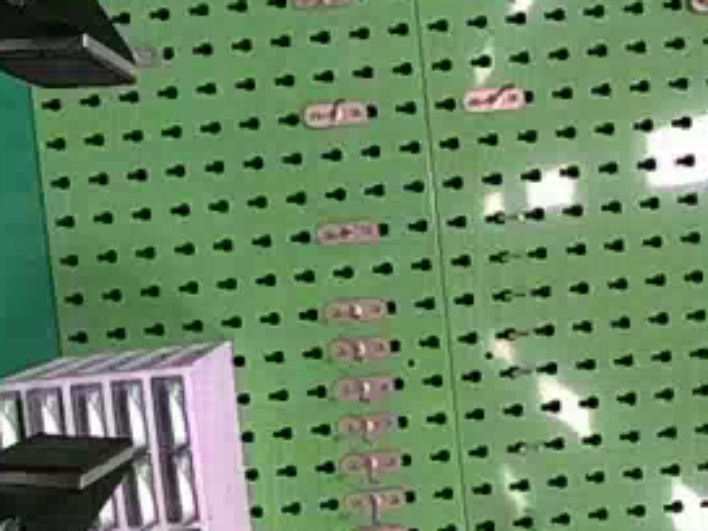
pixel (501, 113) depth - 698 millimetres
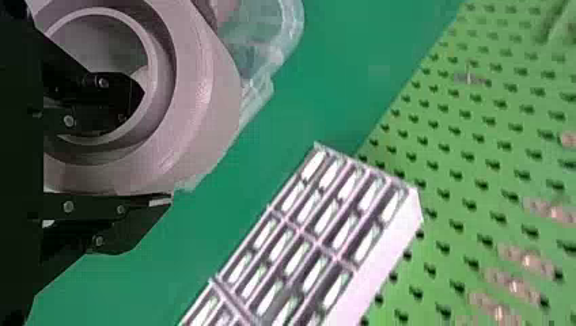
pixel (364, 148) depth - 734 millimetres
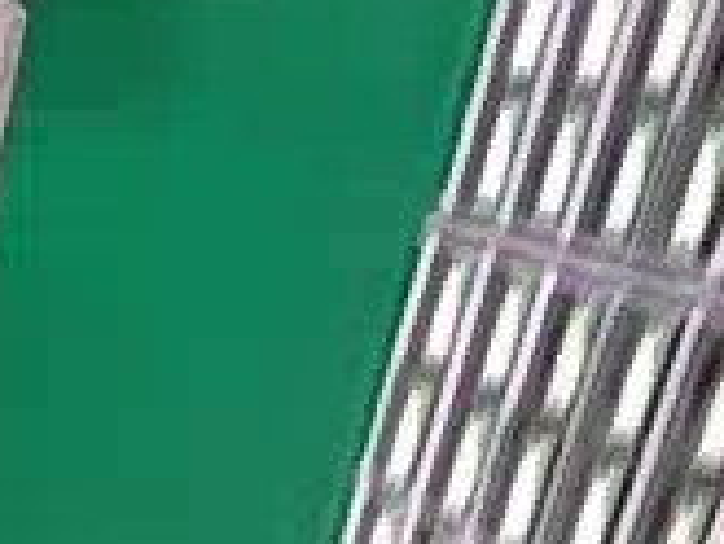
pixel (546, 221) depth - 558 millimetres
